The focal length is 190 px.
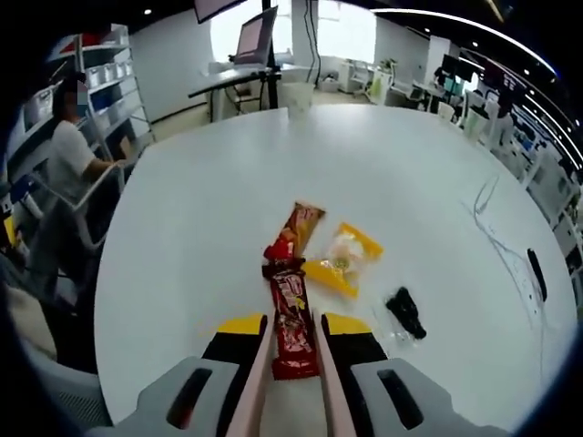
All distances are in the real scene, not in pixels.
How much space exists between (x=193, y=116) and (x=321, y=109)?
11.526 feet

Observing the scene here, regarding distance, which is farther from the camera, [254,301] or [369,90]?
[369,90]

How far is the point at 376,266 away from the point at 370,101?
415.4 centimetres

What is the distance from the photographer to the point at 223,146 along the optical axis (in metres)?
0.327

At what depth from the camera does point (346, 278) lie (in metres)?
0.155

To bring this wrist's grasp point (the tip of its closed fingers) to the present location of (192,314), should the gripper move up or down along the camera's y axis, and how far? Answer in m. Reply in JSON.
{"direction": "down", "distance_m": 0.025}

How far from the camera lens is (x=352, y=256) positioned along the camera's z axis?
164 mm

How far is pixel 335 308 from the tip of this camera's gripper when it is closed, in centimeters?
3.5

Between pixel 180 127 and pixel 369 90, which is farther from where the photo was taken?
pixel 369 90

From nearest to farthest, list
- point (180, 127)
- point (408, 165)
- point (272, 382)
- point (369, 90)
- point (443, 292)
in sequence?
point (272, 382) → point (443, 292) → point (408, 165) → point (180, 127) → point (369, 90)

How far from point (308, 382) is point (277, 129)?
408 mm

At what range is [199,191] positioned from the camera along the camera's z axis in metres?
0.245

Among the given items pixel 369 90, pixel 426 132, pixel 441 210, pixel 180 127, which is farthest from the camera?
pixel 369 90

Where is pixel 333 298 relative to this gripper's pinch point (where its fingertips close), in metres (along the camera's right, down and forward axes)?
(0.022, 0.007, 0.028)

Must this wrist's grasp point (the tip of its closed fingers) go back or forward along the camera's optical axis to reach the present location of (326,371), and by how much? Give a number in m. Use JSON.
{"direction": "back", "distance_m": 0.072}

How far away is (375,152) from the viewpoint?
30.7 centimetres

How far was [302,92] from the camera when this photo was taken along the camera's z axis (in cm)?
36.5

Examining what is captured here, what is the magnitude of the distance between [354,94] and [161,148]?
4.422 meters

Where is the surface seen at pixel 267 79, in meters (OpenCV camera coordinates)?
(-0.099, -0.530, 0.548)

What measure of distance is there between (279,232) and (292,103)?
1.136ft

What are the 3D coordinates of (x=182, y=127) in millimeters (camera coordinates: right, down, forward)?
(-1855, -1624, 2504)

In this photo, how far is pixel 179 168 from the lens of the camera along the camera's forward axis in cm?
28.9

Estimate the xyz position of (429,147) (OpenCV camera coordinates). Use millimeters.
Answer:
(316, -183, 345)

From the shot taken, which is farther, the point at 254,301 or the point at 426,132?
the point at 426,132

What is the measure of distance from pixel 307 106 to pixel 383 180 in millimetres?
275

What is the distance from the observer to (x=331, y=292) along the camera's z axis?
159mm

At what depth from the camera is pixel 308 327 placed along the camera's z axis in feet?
0.394
